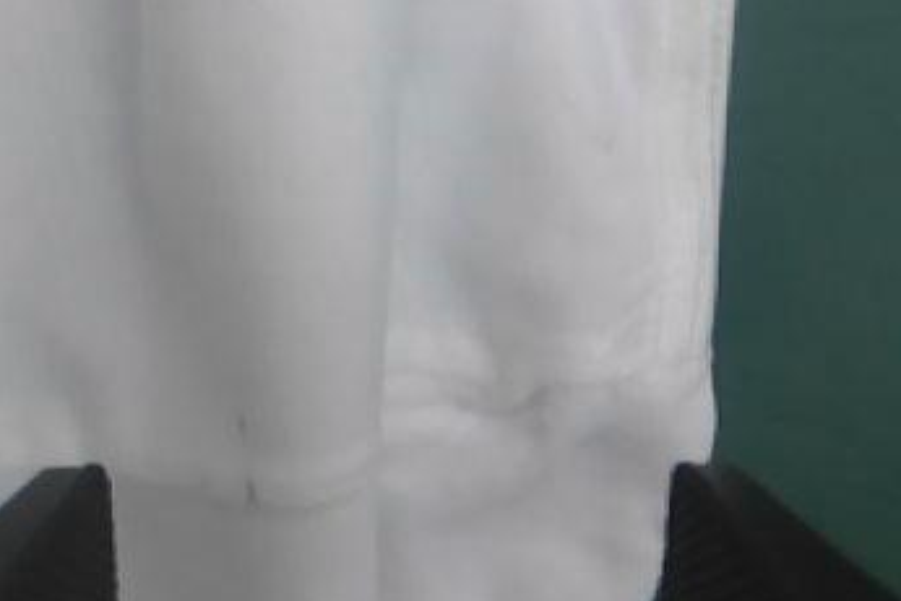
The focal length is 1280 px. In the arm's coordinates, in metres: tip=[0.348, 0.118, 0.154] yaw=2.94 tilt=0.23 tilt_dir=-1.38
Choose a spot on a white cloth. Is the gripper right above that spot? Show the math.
White cloth: at (74, 175)
Where the gripper would land: (414, 373)
Offset right in the picture ≈ -0.050 m
Offset up in the picture ≈ 0.029 m
Picture right, in the arm's axes = (cos(yaw), sin(yaw)) = (cos(2.94), sin(2.94)) = (-0.980, 0.200)
Picture up, in the arm's axes = (-sin(yaw), cos(yaw)) = (-0.200, -0.980)
Move = offset right * picture right + offset up * picture up = -0.050 * (-0.980, 0.200) + 0.029 * (-0.200, -0.980) = (0.043, -0.038) m
Target = tip + move = (0.348, 0.118) + (0.043, -0.038) = (0.391, 0.080) m
Distance to move = sqrt(0.043^2 + (-0.038)^2) = 0.057 m
Lined up (within 0.02 m)? 0.057 >= 0.02, so no
